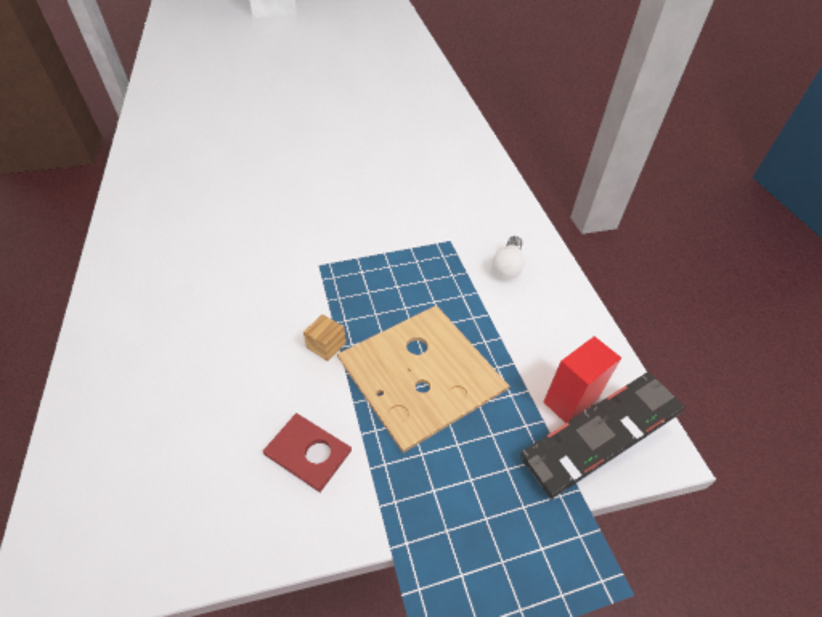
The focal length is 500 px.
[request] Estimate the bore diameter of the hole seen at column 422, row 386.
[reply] 0.02m
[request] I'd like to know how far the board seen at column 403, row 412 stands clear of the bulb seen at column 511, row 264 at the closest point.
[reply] 0.12m
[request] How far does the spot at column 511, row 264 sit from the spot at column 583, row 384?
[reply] 0.26m
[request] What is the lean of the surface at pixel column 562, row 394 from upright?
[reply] 0°
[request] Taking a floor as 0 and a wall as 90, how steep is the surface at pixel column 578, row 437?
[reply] 12°
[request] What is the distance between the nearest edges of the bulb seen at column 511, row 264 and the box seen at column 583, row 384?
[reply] 0.19m
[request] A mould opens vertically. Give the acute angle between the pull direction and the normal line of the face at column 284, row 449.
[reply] 0°
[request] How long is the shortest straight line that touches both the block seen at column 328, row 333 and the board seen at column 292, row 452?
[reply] 0.09m
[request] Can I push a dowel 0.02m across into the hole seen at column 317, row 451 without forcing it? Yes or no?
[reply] Yes
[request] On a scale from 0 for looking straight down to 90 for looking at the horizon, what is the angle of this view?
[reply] 41°
